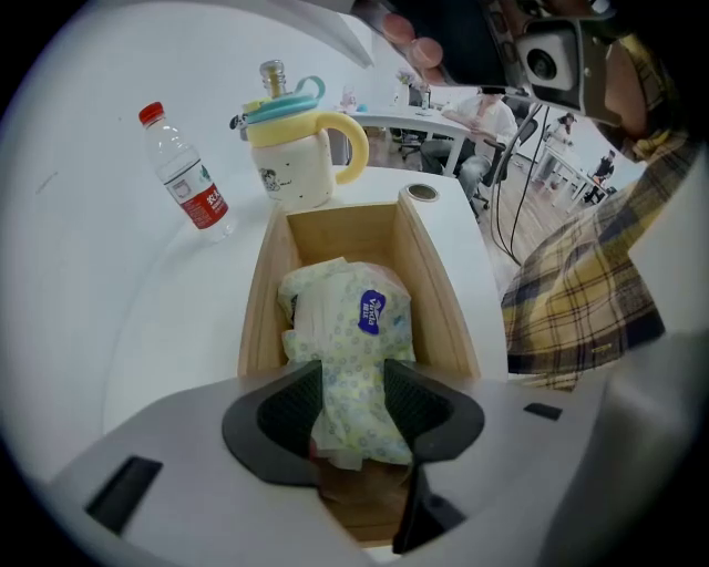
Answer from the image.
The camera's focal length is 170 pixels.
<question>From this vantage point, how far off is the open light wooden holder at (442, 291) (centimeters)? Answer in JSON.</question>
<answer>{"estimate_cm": 9}</answer>
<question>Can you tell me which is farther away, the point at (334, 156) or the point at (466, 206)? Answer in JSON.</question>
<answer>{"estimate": "point at (334, 156)"}</answer>
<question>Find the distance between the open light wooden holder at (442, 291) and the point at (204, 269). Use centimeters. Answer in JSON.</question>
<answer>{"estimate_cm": 30}</answer>
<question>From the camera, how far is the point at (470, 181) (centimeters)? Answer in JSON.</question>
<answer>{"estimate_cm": 86}</answer>
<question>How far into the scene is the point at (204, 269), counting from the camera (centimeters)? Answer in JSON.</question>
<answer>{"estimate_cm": 20}</answer>
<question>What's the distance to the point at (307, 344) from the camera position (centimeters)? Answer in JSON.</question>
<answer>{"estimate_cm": 11}</answer>
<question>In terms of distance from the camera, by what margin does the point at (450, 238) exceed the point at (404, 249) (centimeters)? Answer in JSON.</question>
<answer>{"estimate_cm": 7}</answer>
